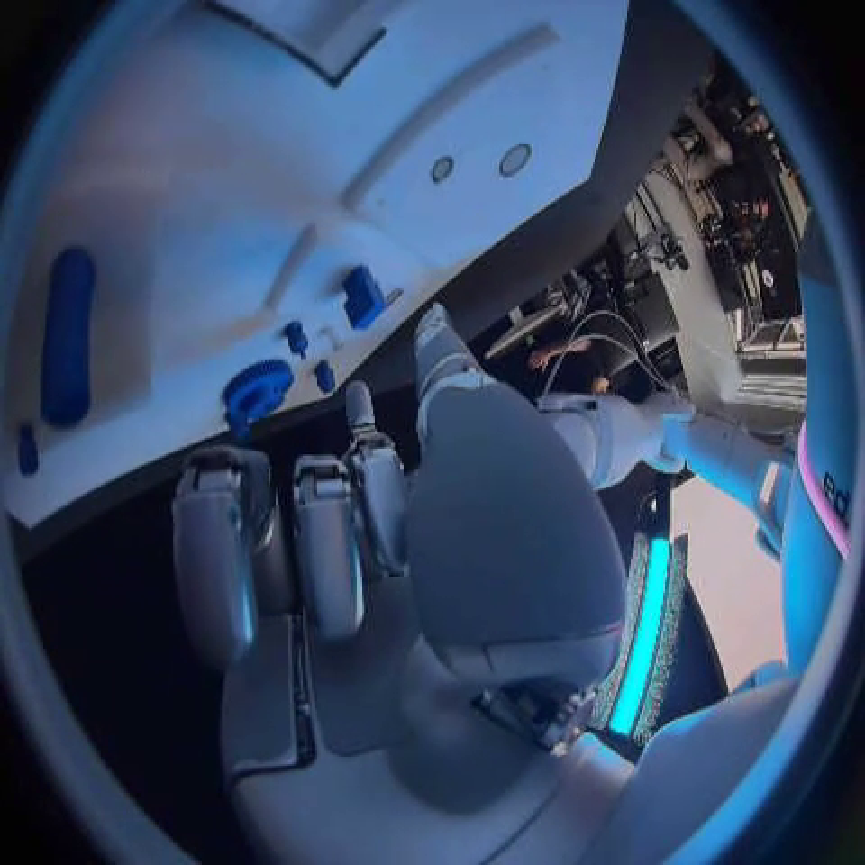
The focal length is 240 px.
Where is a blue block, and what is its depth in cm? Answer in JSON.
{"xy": [364, 294], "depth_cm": 13.4}
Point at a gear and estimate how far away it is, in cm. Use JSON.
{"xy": [258, 386], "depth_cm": 16.4}
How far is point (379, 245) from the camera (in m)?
0.126
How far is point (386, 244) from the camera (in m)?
0.128
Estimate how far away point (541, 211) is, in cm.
18.5
